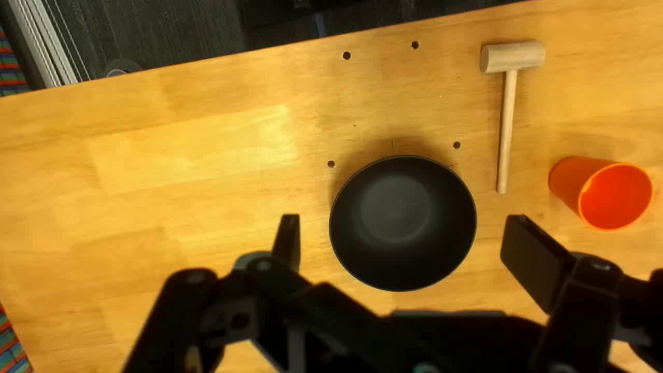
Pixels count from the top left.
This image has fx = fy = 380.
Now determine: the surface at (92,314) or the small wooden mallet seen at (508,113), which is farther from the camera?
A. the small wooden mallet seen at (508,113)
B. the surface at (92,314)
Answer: B
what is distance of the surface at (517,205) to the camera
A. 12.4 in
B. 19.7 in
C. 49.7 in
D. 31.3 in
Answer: B
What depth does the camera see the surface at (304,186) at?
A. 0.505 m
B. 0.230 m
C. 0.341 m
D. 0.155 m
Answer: A
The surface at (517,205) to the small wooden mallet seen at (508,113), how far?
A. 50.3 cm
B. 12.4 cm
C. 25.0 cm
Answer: B
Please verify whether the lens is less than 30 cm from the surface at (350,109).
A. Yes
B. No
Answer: B
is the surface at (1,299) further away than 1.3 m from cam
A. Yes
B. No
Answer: B
